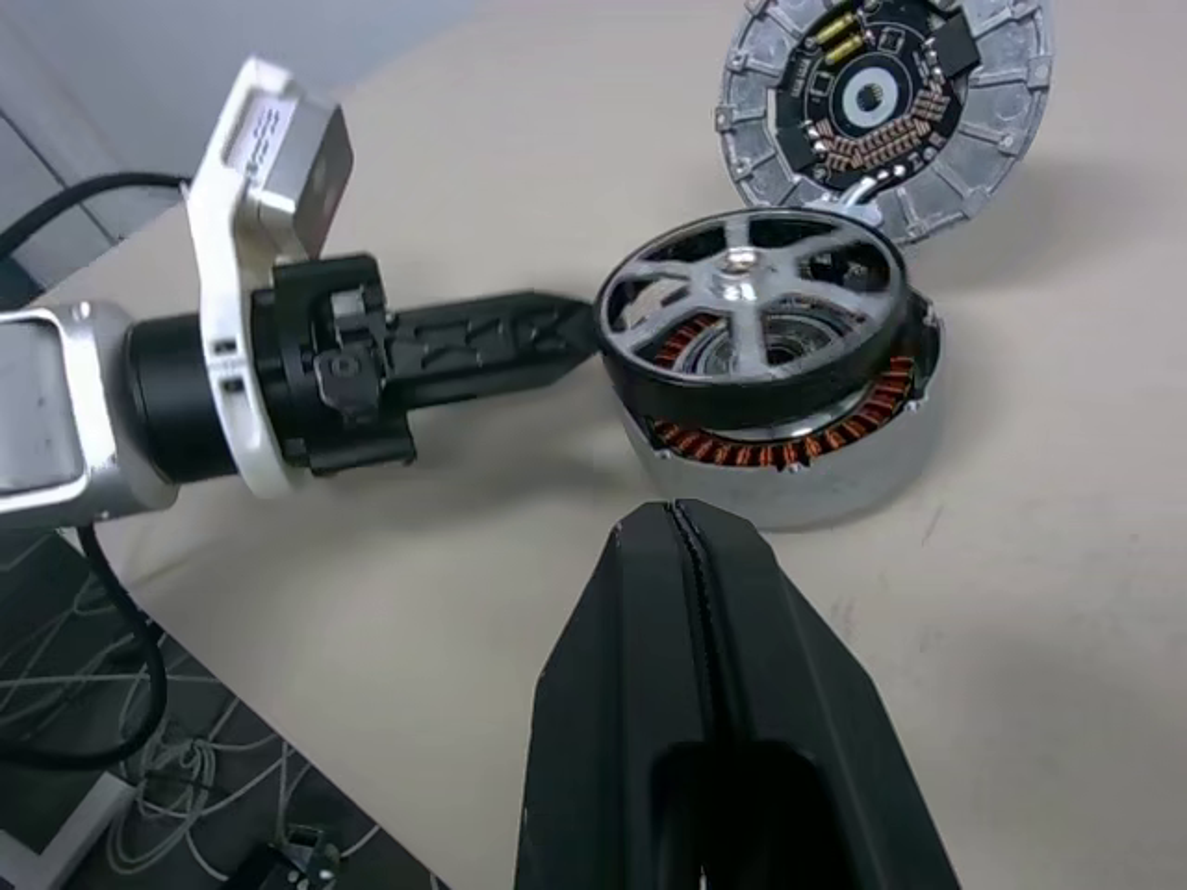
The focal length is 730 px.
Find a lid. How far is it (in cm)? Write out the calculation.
Location: (887, 112)
Endpoints: (716, 121), (1039, 121)
Size in the image = 1039 − 716 = 323 px
Actual size ≈ 9.1 cm
Depth = focal length × actual size ÷ size in the image = 730 × 9.1 ÷ 323 = 20.6 cm
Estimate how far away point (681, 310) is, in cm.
20.4
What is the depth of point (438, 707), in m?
0.197
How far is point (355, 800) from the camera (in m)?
0.186
